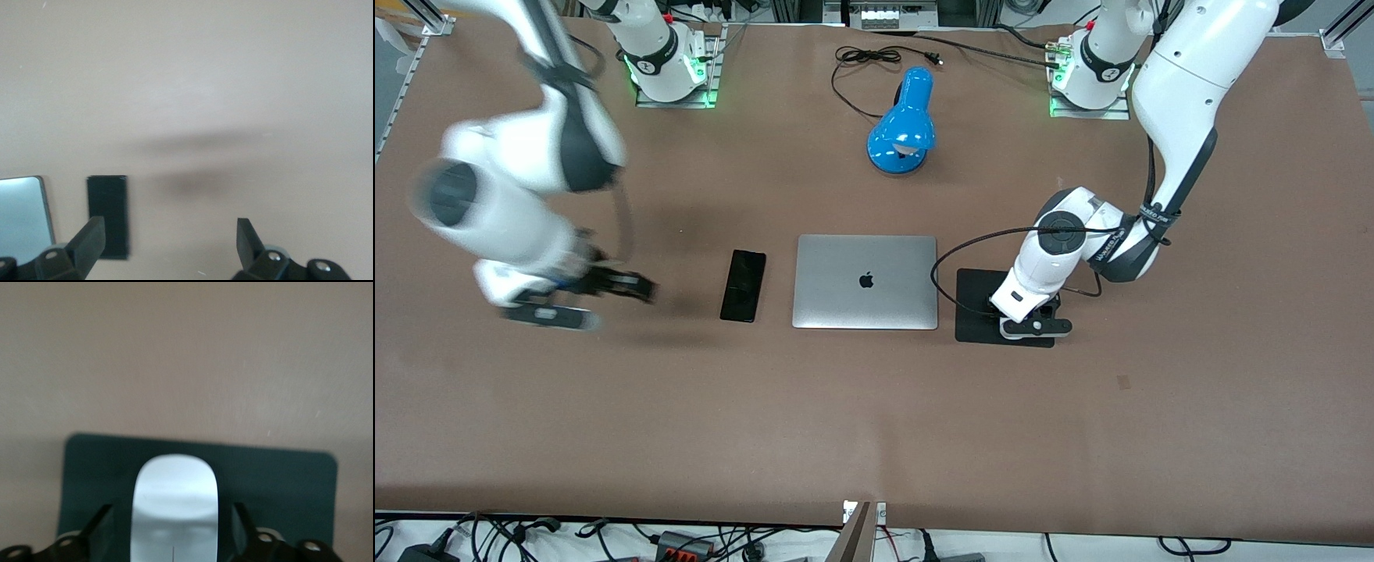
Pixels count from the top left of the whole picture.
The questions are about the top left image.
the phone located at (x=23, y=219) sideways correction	Left: 28.5 centimetres.
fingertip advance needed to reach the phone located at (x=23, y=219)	23.2 centimetres.
